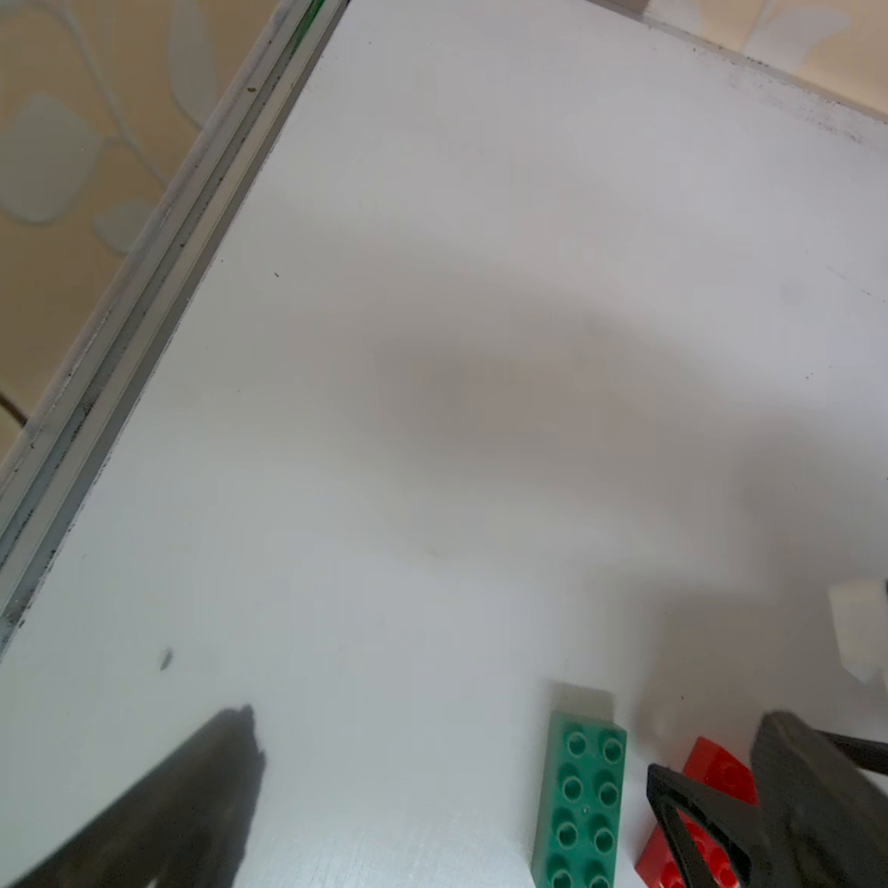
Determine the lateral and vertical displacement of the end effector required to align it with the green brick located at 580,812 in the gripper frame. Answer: 1.3 inches to the right / 5.6 inches down
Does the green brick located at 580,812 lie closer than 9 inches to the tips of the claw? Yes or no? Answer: Yes
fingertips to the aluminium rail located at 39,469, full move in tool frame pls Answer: 9.5 inches to the left / 1.6 inches down / 6.7 inches forward
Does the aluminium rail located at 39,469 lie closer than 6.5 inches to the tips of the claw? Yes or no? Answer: No
